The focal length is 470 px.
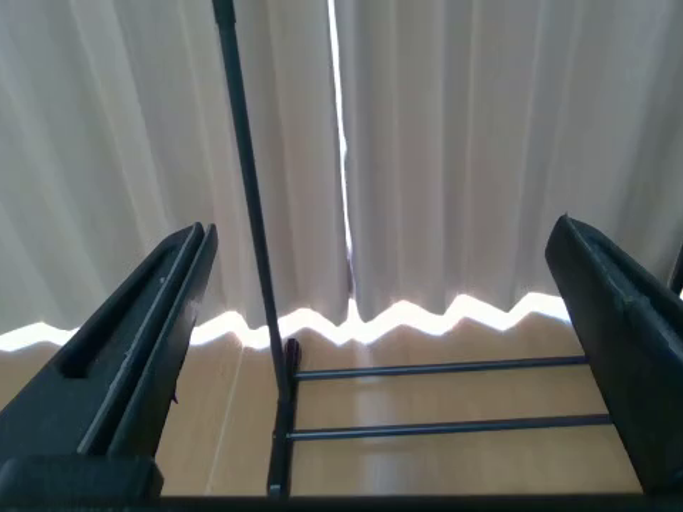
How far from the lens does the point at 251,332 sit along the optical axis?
4.071ft

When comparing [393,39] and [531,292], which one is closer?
[393,39]

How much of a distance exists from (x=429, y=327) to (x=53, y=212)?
3.206 ft

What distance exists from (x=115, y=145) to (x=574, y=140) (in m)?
1.01

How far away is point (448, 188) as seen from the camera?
3.512 ft

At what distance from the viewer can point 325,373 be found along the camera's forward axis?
3.649 ft

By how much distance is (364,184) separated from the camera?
1.05 m

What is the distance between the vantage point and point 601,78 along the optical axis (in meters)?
0.95

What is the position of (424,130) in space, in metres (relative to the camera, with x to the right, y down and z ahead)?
(0.178, -0.274, 1.000)

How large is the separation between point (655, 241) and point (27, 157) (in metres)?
1.50

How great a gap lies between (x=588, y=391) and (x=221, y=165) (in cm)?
97.7

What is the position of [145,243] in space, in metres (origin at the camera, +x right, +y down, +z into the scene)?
(-0.480, -0.030, 1.126)

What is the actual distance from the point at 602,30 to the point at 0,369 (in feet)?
5.30

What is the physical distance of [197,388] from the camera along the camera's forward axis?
1119mm

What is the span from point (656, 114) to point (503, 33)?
39.7 centimetres

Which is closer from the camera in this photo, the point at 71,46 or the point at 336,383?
the point at 71,46

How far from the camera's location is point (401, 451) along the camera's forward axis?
3.081 ft

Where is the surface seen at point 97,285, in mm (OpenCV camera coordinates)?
(-629, 75, 1183)

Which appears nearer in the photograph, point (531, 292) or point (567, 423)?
point (567, 423)

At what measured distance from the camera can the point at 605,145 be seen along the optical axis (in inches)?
40.30

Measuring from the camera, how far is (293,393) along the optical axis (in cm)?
107.0
